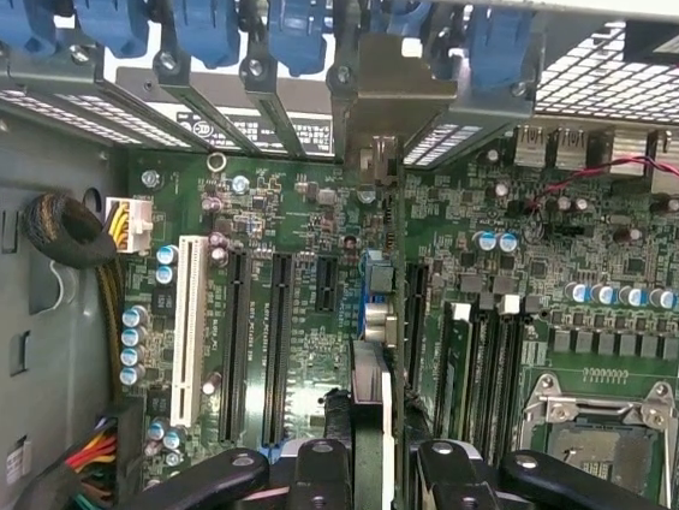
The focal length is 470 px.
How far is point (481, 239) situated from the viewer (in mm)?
212

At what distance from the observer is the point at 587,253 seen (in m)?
0.22

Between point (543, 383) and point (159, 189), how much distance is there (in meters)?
0.20

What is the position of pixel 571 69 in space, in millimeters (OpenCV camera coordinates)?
(66, -53, 134)

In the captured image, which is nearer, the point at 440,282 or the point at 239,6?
the point at 239,6

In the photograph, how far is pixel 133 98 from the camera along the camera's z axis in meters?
0.13

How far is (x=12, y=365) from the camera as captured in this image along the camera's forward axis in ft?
0.53

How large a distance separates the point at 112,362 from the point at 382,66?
189 mm

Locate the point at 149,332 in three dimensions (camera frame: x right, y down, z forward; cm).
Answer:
(-8.9, 3.6, 22.1)

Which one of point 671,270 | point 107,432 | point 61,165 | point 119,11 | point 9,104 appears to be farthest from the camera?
point 671,270

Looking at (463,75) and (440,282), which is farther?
(440,282)

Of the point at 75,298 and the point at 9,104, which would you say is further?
the point at 75,298

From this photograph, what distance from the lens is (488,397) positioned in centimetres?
22.3

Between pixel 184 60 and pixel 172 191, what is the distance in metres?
0.12

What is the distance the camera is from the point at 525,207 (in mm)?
203

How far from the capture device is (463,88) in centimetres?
10.9

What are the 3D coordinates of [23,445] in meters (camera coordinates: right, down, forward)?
(-0.114, 0.069, 0.169)

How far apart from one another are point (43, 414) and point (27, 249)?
0.07 m

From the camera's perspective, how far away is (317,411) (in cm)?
22.5

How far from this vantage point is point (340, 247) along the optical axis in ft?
0.72

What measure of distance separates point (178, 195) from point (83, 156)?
0.04 m

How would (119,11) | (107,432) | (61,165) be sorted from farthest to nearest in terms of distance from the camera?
(107,432) > (61,165) > (119,11)

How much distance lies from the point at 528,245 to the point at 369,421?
0.13m
